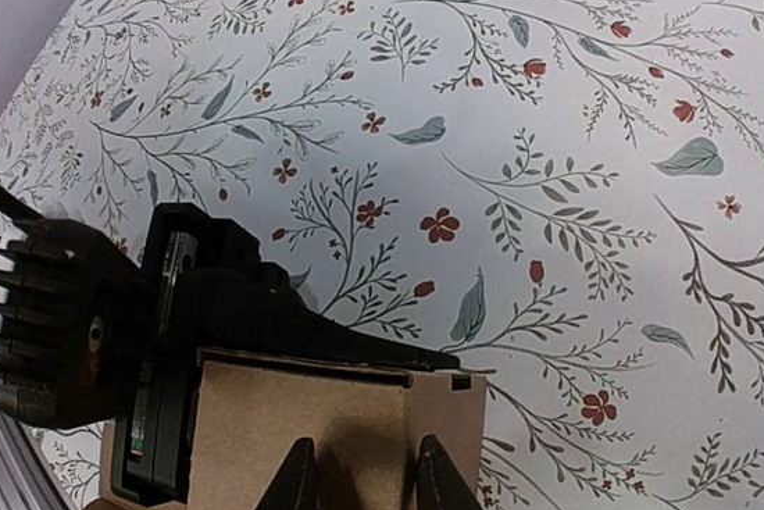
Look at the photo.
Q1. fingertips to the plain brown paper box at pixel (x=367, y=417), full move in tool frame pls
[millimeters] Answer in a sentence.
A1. The fingertips will meet the plain brown paper box after a gripper-frame move of 1mm to the right, 8mm up and 5mm forward.

